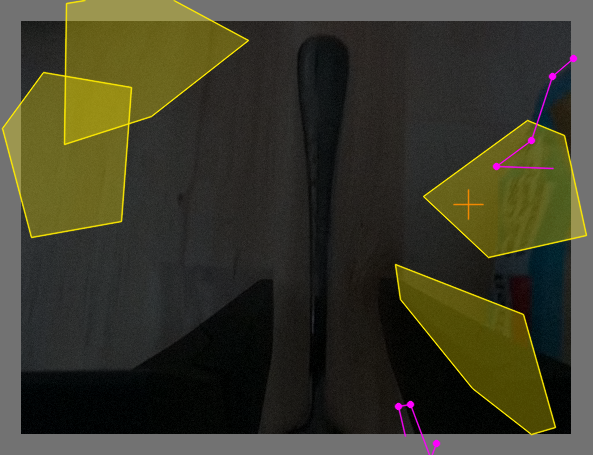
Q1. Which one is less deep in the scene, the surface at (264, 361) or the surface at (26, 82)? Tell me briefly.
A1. The surface at (264, 361), by the look of it.

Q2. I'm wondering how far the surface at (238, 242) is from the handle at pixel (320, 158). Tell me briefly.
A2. 4.3 cm

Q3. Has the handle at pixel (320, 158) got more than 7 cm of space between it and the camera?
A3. Yes.

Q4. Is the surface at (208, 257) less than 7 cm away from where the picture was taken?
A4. No.

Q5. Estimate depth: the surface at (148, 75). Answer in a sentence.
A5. I'd estimate 14.5 cm.

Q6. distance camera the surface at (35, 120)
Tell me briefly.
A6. Roughly 14.2 cm.

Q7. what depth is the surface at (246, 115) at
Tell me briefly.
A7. Estimated at 14.0 cm.

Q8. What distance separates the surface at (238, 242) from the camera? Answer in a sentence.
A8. It's about 13.0 cm away.

